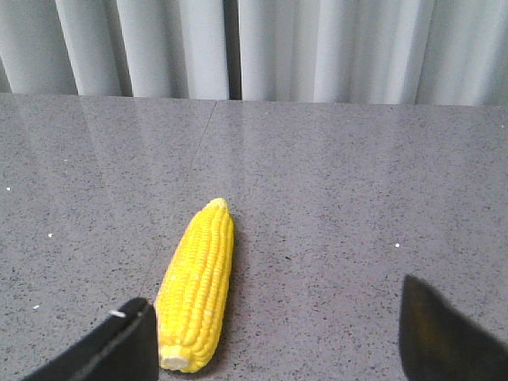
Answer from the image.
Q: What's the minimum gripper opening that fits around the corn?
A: ~1.9 inches
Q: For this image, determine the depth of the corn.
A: ~12.6 inches
